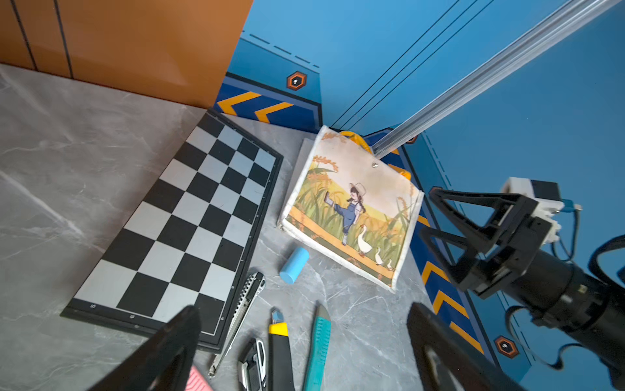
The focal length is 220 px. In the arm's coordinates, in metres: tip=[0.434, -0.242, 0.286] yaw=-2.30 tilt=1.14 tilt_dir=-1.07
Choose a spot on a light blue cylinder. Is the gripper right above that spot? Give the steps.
Light blue cylinder: at (291, 269)
Spot straight below the gripper: (183, 331)
Error right in the picture ~ 0.142 m
Error up in the picture ~ 0.087 m
Picture right, in the arm's axes = (cos(yaw), sin(yaw)) = (cos(-2.30), sin(-2.30)) = (-0.666, -0.746)
Picture up, in the arm's axes = (-sin(yaw), cos(yaw)) = (0.746, -0.666)
Move = error right * picture right + error up * picture up = 0.142 * (-0.666, -0.746) + 0.087 * (0.746, -0.666) = (-0.030, -0.164) m
New position = tip + move = (0.434, -0.242) + (-0.030, -0.164) = (0.404, -0.406) m
Distance to move = sqrt((-0.030)**2 + (-0.164)**2) = 0.167 m
Lined up (within 0.02 m)? 0.167 >= 0.02, so no
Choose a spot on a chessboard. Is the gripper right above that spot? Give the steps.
Chessboard: at (174, 261)
Spot straight below the gripper: (183, 331)
Error right in the picture ~ -0.035 m
Error up in the picture ~ 0.066 m
Picture right, in the arm's axes = (cos(yaw), sin(yaw)) = (cos(-2.30), sin(-2.30)) = (-0.666, -0.746)
Picture up, in the arm's axes = (-sin(yaw), cos(yaw)) = (0.746, -0.666)
Move = error right * picture right + error up * picture up = -0.035 * (-0.666, -0.746) + 0.066 * (0.746, -0.666) = (0.073, -0.018) m
New position = tip + move = (0.434, -0.242) + (0.073, -0.018) = (0.507, -0.260) m
Distance to move = sqrt(0.073**2 + (-0.018)**2) = 0.075 m
Lined up (within 0.02 m)? 0.075 >= 0.02, so no
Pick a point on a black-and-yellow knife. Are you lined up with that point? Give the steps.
Black-and-yellow knife: at (281, 365)
Spot straight below the gripper: (183, 331)
Error right in the picture ~ 0.136 m
Error up in the picture ~ -0.038 m
Picture right, in the arm's axes = (cos(yaw), sin(yaw)) = (cos(-2.30), sin(-2.30)) = (-0.666, -0.746)
Picture up, in the arm's axes = (-sin(yaw), cos(yaw)) = (0.746, -0.666)
Move = error right * picture right + error up * picture up = 0.136 * (-0.666, -0.746) + (-0.038) * (0.746, -0.666) = (-0.119, -0.076) m
New position = tip + move = (0.434, -0.242) + (-0.119, -0.076) = (0.315, -0.318) m
Distance to move = sqrt((-0.119)**2 + (-0.076)**2) = 0.141 m
Lined up (within 0.02 m)? 0.141 >= 0.02, so no
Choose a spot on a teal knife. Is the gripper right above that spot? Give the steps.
Teal knife: at (320, 341)
Spot straight below the gripper: (183, 331)
Error right in the picture ~ 0.210 m
Error up in the picture ~ -0.011 m
Picture right, in the arm's axes = (cos(yaw), sin(yaw)) = (cos(-2.30), sin(-2.30)) = (-0.666, -0.746)
Picture up, in the arm's axes = (-sin(yaw), cos(yaw)) = (0.746, -0.666)
Move = error right * picture right + error up * picture up = 0.210 * (-0.666, -0.746) + (-0.011) * (0.746, -0.666) = (-0.148, -0.149) m
New position = tip + move = (0.434, -0.242) + (-0.148, -0.149) = (0.286, -0.391) m
Distance to move = sqrt((-0.148)**2 + (-0.149)**2) = 0.210 m
Lined up (within 0.02 m)? 0.210 >= 0.02, so no
